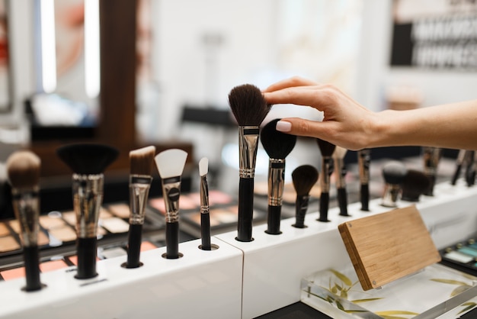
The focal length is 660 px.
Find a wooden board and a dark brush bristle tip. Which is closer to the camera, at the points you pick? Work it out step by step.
Wooden board: at (388, 246), depth ~ 71.1 cm
Dark brush bristle tip: at (88, 157), depth ~ 55.4 cm
Compare the depths: 55.4 < 71.1
Closer: dark brush bristle tip
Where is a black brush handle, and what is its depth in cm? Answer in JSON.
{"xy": [245, 209], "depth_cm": 67.5}
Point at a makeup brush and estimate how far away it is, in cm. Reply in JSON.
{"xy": [248, 143], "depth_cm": 65.7}
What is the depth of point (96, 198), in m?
0.569
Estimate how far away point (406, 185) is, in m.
0.855
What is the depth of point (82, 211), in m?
0.567
